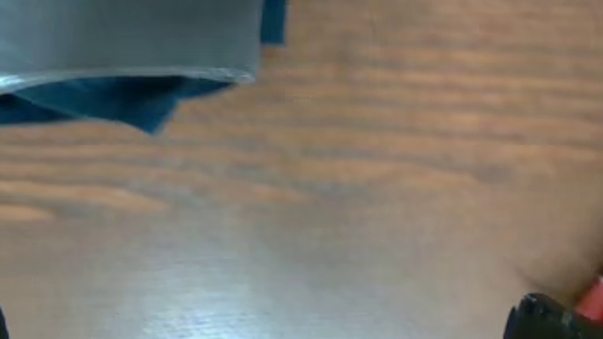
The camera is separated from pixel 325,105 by 11.8 in.
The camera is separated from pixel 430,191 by 12.1 in.
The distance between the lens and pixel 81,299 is 11.4 in.
